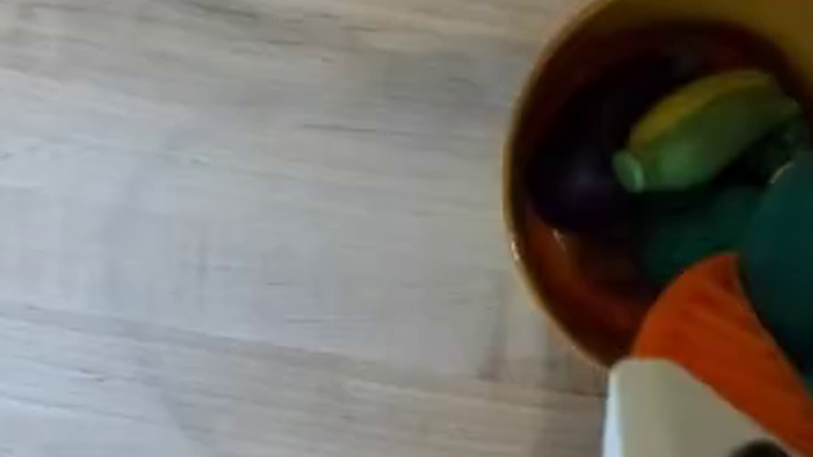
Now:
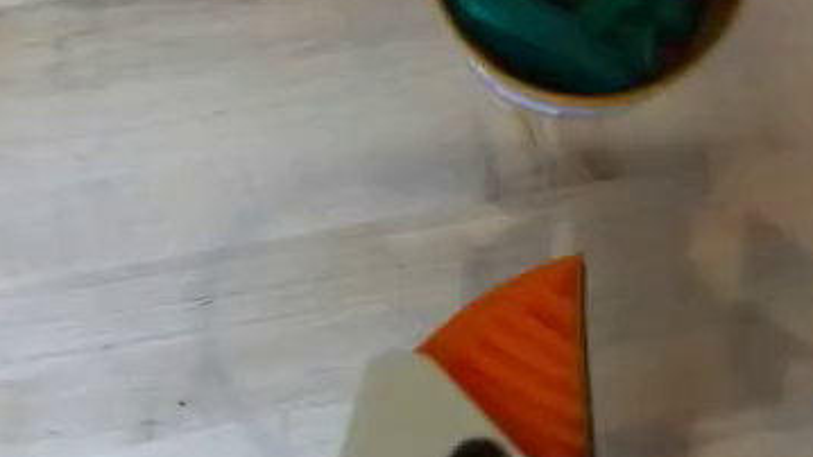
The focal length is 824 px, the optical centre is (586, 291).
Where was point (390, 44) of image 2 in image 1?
[432, 154]
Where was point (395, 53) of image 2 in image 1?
[434, 166]
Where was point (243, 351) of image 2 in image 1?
[121, 453]
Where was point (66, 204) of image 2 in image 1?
out of view
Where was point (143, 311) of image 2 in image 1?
[16, 364]
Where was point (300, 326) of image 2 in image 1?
[200, 447]
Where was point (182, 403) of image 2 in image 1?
out of view
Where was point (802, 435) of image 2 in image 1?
out of view
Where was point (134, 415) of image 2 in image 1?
out of view
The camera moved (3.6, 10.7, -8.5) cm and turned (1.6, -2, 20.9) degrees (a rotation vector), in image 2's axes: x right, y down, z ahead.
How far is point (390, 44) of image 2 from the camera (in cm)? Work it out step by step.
Same point in image 1: (432, 154)
Lens distortion: small
Without the rotation = (432, 154) rotated by (-1.6, 2, -20.9) degrees = (427, 236)
Disparity in y = 236 - 44 = 192 px
Pixels from centre = 236 - 291 = -55 px
Depth = (focal length * move down - pixels from centre * move ahead) / disparity = (824 * 10.7 - (-55) * (-8.5)) / 192 = (8816.8 - 467.5) / 192 = 8349.3 / 192 = 43.5 cm
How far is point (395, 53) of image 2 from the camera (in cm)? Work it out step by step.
Same point in image 1: (434, 166)
Lens distortion: small
Without the rotation = (434, 166) rotated by (-1.6, 2, -20.9) degrees = (433, 246)
Disparity in y = 246 - 53 = 193 px
Pixels from centre = 246 - 291 = -45 px
Depth = (focal length * move down - pixels from centre * move ahead) / disparity = (824 * 10.7 - (-45) * (-8.5)) / 193 = (8816.8 - 382.5) / 193 = 8434.3 / 193 = 43.7 cm
